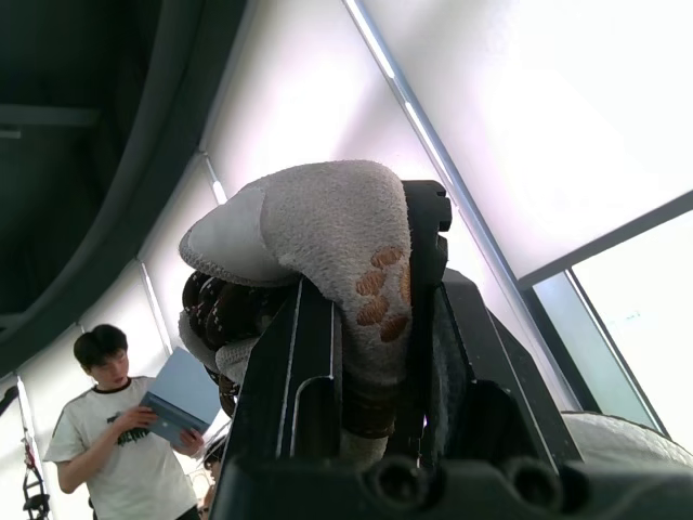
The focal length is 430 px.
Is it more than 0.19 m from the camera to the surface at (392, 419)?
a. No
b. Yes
a
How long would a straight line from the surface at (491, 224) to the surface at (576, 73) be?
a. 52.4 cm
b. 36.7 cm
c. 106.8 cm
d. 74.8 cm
b
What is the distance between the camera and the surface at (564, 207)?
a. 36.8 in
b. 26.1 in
a
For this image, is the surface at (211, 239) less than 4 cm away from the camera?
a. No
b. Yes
a
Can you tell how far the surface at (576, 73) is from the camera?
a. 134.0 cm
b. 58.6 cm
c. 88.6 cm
c
